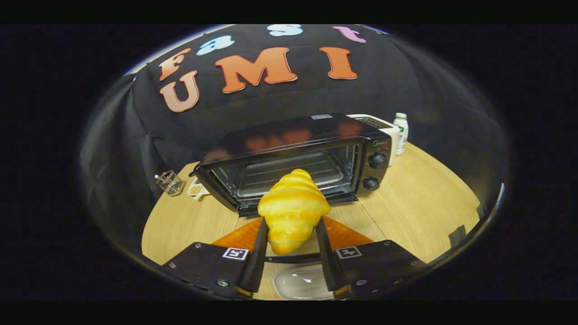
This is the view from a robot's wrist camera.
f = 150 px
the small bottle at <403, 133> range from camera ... 0.381 m.
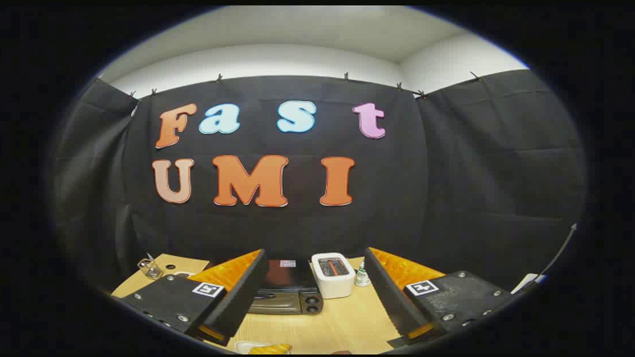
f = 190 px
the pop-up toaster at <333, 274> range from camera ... 0.590 m.
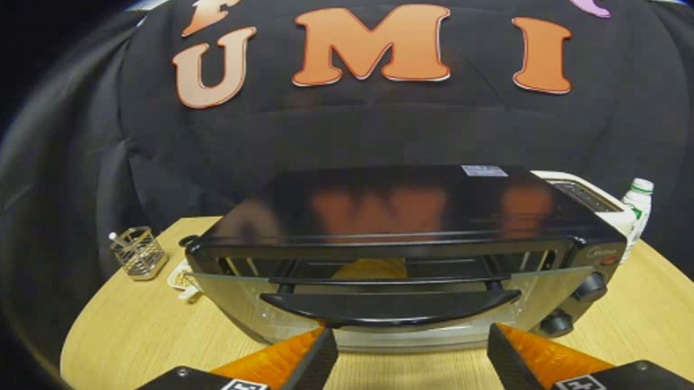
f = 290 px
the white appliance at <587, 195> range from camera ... 0.335 m.
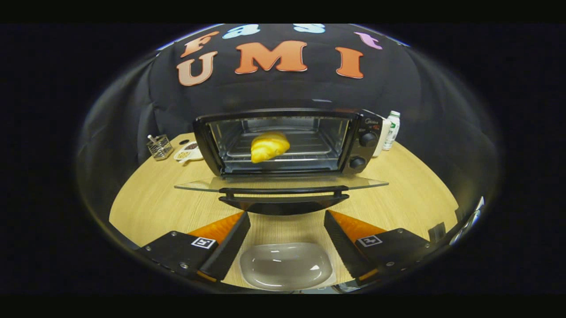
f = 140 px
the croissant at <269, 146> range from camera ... 0.278 m.
